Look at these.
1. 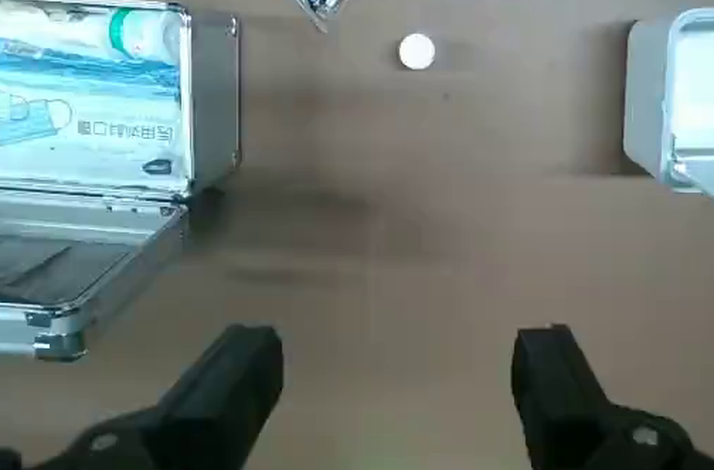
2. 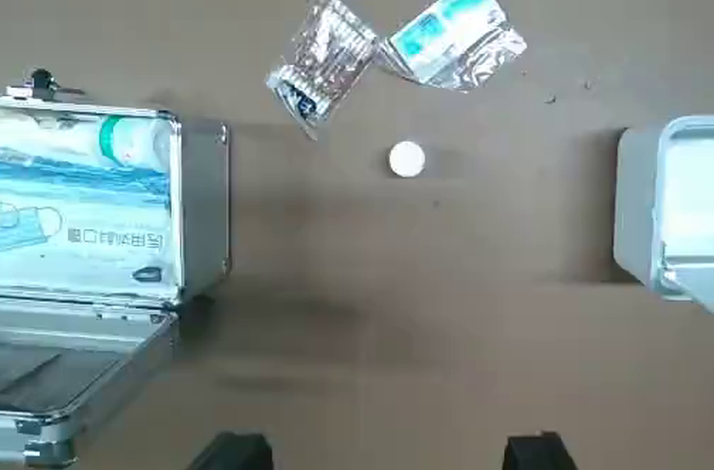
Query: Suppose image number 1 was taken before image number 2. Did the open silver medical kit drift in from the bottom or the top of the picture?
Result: the top
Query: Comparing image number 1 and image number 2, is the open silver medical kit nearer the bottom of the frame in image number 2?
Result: yes
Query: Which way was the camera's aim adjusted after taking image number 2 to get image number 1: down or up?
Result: down
